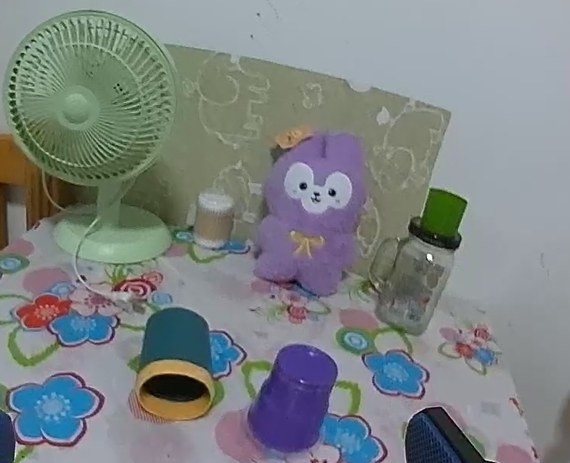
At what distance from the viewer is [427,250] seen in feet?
1.88

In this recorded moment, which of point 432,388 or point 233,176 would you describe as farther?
point 233,176

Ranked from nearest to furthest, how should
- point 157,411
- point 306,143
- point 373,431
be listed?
point 157,411, point 373,431, point 306,143

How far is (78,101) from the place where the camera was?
469 mm

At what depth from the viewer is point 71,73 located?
0.47 metres

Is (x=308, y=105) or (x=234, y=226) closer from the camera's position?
(x=308, y=105)

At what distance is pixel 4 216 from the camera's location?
763 mm

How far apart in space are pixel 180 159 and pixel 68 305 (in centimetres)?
31.4

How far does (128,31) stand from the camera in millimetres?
463

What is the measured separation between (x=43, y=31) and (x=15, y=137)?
14.1 centimetres

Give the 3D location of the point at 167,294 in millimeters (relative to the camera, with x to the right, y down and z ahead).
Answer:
(-144, 77, 562)

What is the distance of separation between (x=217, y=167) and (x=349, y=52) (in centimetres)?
26.4

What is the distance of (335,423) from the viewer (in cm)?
42.2

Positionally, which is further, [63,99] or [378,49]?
[378,49]

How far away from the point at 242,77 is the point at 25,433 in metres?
0.55

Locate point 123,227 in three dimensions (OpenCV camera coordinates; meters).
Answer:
(-0.234, -0.008, 0.658)

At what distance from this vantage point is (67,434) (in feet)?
1.08

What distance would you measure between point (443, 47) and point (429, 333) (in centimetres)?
40.1

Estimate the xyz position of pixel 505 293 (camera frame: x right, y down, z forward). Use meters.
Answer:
(0.375, 0.095, 0.733)

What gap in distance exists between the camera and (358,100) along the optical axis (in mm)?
661

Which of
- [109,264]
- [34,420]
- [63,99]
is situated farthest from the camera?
[109,264]

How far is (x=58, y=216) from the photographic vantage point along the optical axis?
683mm

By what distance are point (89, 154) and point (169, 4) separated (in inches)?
11.19
